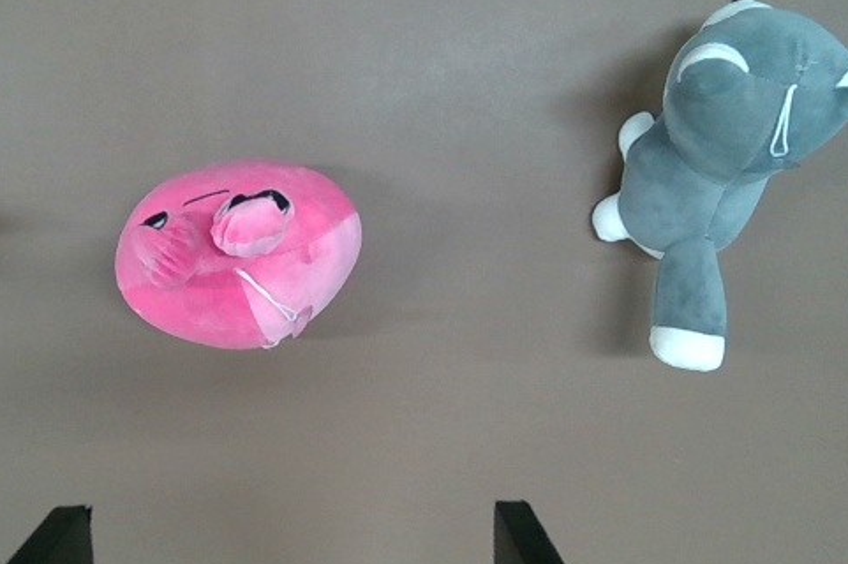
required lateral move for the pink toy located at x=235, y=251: left
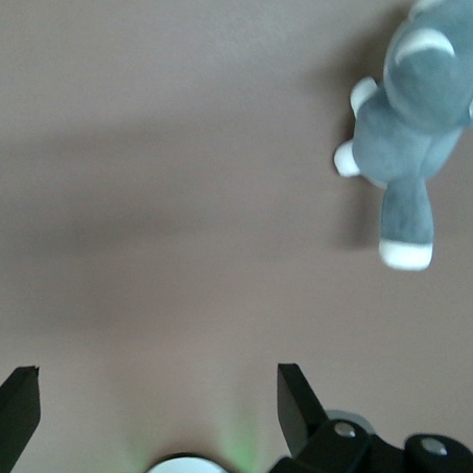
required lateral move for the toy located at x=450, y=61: right
